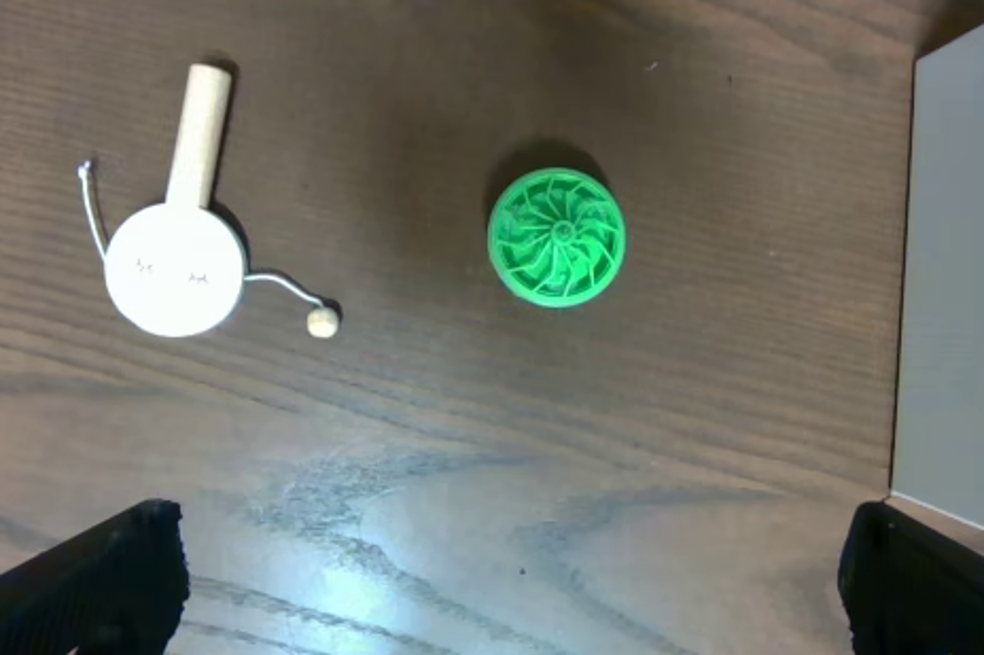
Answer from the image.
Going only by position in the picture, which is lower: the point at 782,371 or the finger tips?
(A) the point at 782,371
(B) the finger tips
(B)
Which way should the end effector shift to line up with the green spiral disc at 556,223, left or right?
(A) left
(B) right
(B)
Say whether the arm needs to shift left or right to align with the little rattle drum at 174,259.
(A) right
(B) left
(B)
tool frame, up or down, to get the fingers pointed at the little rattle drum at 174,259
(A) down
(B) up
(A)
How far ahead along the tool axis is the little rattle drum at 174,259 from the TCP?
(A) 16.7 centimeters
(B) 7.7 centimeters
(A)
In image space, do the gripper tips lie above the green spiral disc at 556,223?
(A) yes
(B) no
(B)
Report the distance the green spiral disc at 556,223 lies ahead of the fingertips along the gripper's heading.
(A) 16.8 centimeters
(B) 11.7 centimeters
(A)
